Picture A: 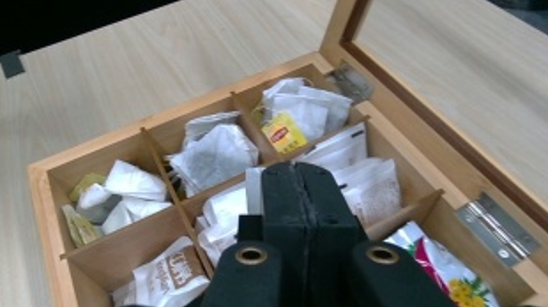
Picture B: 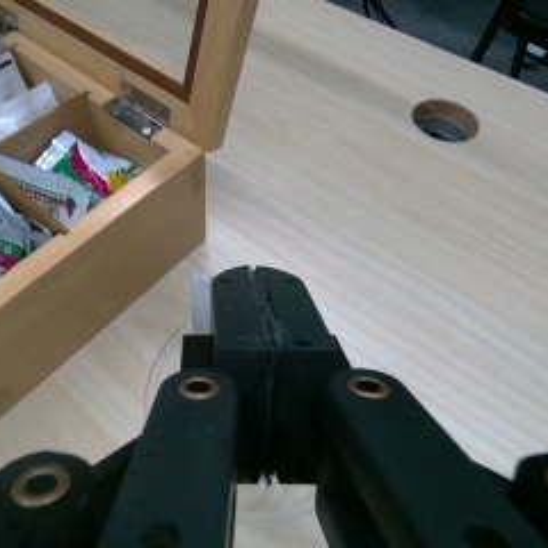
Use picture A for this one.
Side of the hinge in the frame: right.
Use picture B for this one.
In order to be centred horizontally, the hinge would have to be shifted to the right.
